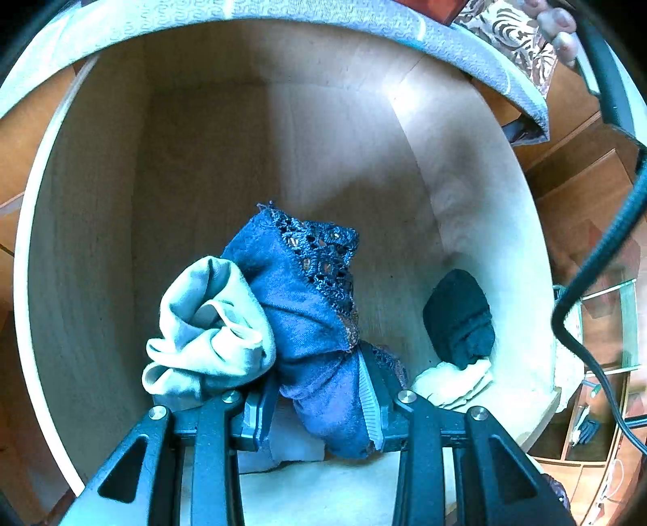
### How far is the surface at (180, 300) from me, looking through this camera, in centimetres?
7.0 cm.

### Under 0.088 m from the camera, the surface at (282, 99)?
Nope.

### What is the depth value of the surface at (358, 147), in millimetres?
223 mm.

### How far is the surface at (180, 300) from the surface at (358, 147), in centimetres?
22.4 cm.

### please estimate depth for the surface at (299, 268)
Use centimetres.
8.6 cm.

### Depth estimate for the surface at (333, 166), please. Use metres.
0.211 m.

